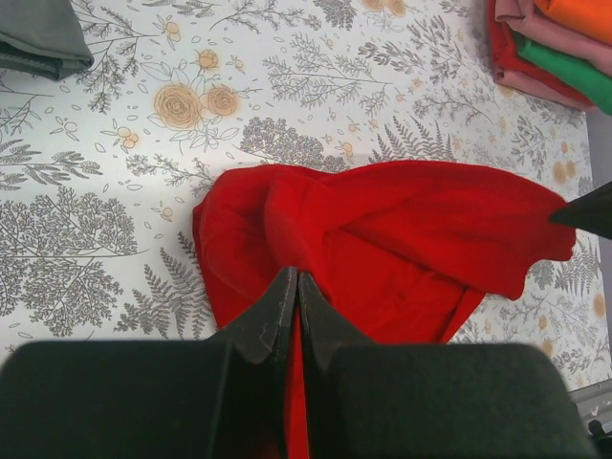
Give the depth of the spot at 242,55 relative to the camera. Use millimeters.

357 mm

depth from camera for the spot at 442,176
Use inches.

15.0 in

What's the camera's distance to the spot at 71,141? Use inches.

11.0 in

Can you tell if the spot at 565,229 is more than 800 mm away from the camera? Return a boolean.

false

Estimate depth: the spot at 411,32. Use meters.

0.475 m

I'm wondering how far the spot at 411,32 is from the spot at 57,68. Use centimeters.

40.4 cm

